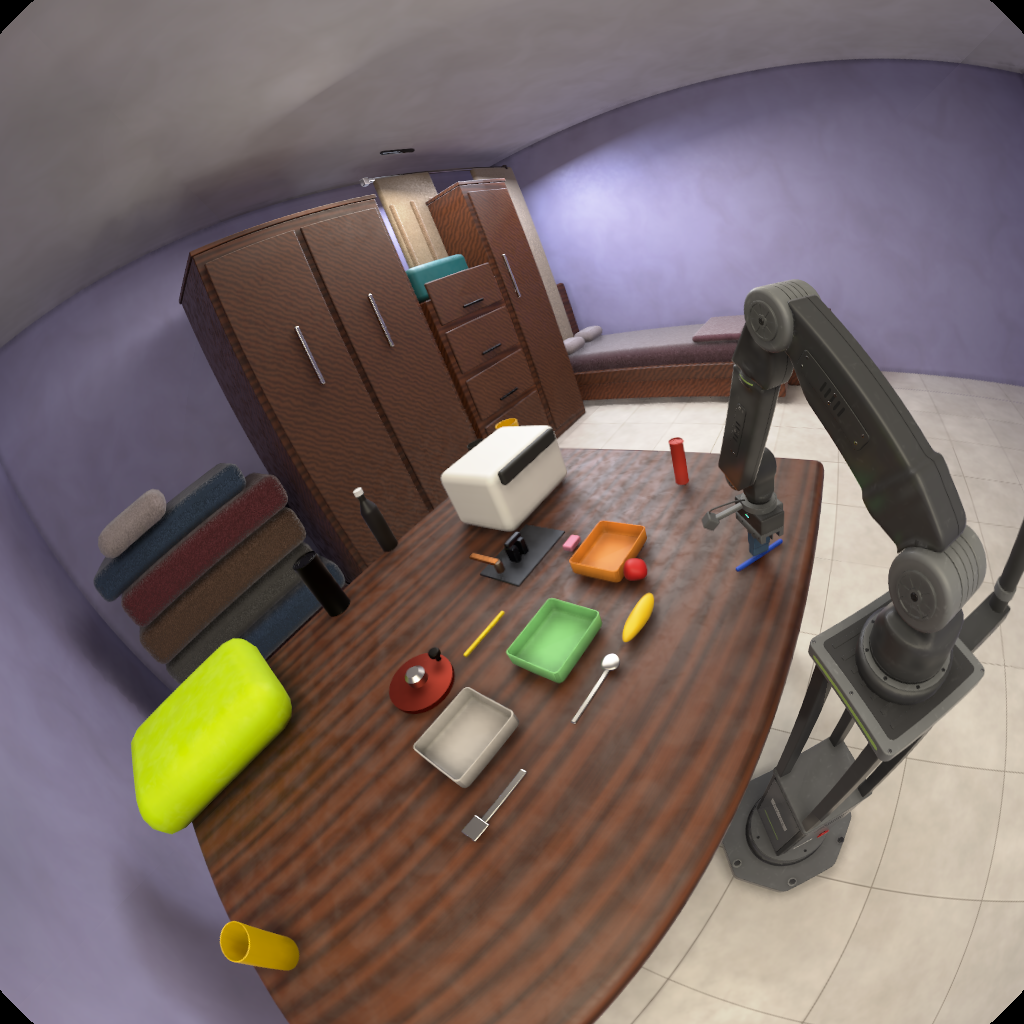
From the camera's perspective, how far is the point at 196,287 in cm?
149.0

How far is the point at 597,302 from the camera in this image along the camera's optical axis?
397.5 centimetres

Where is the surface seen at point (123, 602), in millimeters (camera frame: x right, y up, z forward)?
(-1819, -424, 1352)

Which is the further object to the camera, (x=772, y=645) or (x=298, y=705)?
(x=298, y=705)

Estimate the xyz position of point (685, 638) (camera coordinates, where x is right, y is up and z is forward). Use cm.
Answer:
(29.8, -21.7, 66.3)

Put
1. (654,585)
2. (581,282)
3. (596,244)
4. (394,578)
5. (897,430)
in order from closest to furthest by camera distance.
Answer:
(897,430) < (654,585) < (394,578) < (596,244) < (581,282)

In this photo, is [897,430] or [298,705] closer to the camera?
[897,430]

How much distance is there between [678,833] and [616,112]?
14.833 feet

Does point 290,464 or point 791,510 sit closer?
point 791,510

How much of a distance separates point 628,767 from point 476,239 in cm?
317.8

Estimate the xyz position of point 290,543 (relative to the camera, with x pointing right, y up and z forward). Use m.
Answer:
(-1.165, -0.166, 2.009)

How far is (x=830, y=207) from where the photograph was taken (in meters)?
2.02

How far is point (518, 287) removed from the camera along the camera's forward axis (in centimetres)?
289.9

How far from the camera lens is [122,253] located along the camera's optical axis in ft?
4.59

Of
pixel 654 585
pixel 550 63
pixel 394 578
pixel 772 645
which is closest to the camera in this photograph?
pixel 772 645

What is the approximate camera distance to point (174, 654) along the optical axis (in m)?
1.55

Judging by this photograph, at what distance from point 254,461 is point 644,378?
10.090 feet

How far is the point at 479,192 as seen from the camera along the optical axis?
8.145 feet

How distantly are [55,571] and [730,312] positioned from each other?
17.775 feet

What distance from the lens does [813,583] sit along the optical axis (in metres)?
1.43

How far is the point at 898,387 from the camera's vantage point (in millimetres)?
2247

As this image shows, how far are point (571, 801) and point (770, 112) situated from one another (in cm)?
421.3

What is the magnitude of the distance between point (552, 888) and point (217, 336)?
2421mm
